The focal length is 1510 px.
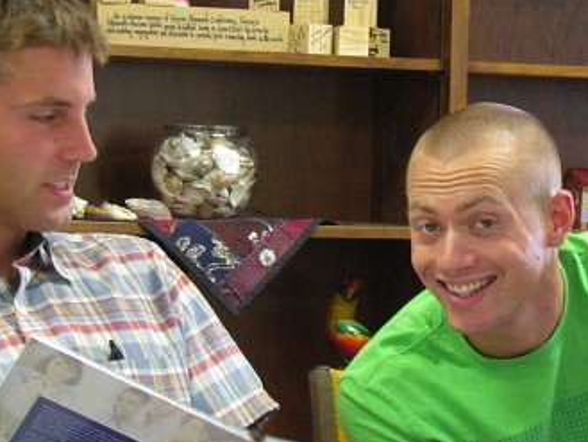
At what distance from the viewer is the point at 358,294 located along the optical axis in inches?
136

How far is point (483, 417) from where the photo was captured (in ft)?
6.02

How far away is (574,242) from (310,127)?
1561mm

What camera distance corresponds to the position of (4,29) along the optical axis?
182 cm

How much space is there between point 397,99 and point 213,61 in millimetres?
488

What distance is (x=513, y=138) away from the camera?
202 cm

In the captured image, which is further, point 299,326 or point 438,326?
point 299,326

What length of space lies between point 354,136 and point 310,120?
12cm

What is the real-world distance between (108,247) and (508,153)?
54 centimetres

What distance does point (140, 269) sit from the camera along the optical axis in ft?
6.47

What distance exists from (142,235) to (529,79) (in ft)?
3.77

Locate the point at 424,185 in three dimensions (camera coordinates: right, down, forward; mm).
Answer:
(170, -46, 1964)

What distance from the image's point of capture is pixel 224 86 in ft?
11.4

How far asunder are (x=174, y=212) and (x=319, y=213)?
487mm

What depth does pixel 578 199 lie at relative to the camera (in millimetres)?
3548

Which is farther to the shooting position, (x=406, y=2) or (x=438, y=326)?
(x=406, y=2)

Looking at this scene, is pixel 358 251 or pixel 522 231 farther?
pixel 358 251

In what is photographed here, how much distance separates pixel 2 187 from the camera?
1832 mm

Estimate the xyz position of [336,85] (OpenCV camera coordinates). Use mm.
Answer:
(101, -320, 3565)

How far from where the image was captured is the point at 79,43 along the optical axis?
1853 mm

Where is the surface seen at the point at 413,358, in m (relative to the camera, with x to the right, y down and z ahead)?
(0.15, 0.17, 1.90)
